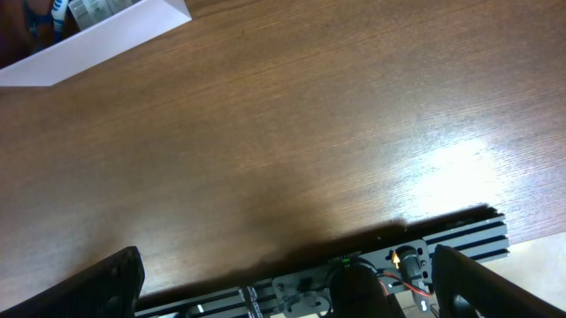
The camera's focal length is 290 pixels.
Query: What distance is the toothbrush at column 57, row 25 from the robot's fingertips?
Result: approx. 37.5 centimetres
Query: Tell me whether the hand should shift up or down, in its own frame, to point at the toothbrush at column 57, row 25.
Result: up
